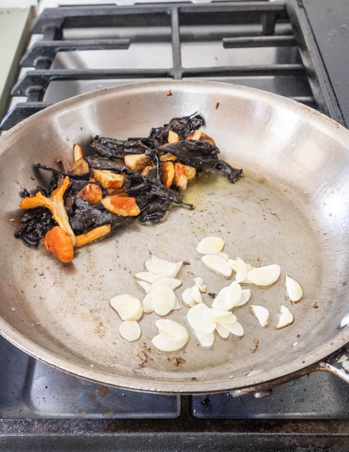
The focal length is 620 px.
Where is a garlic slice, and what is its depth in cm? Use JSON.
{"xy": [169, 336], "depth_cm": 43.4}
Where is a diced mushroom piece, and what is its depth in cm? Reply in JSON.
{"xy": [53, 206], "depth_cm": 49.3}
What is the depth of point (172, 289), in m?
0.465
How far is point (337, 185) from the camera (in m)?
0.516
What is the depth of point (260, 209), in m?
0.528
